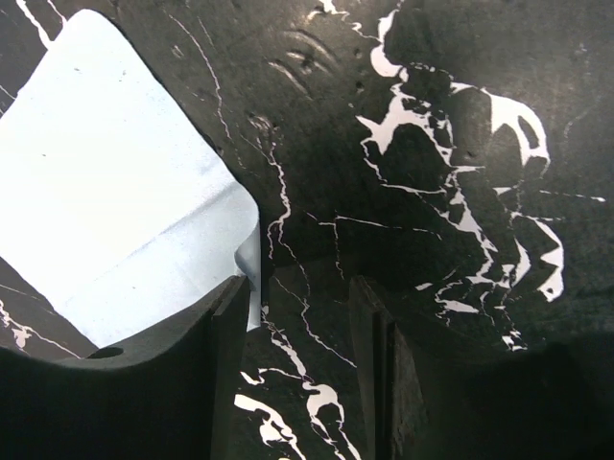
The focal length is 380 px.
**Question:** Please tell me the depth of the spot at pixel 140,148 as seen from the camera. (in inches) Reply in plain English.
**Answer:** Estimated at 6 in.

**Question:** what is distance of the spot at pixel 526,22 to the camera
(in inches) Reply in plain English.
**Answer:** Estimated at 4 in.

**Question:** If I'm looking through this camera, how far away is the spot at pixel 497,268? (in inches) Reply in plain English.
**Answer:** It's roughly 5 in from the lens.

**Question:** Which object, the spot at pixel 56,255 or the spot at pixel 479,325, has more distance to the camera? Reply in plain English.
**Answer:** the spot at pixel 56,255

**Question:** Does the gap between the lens and the spot at pixel 469,254 exceed 10 in? (yes/no)
**Answer:** no

**Question:** Can you estimate how far the spot at pixel 526,22 is from the spot at pixel 497,268? (in inches) Reply in plain English.
**Answer:** Approximately 3 in.

**Question:** Find the depth of the spot at pixel 592,224. (in inches) Reply in plain English.
**Answer:** Close to 5 in.

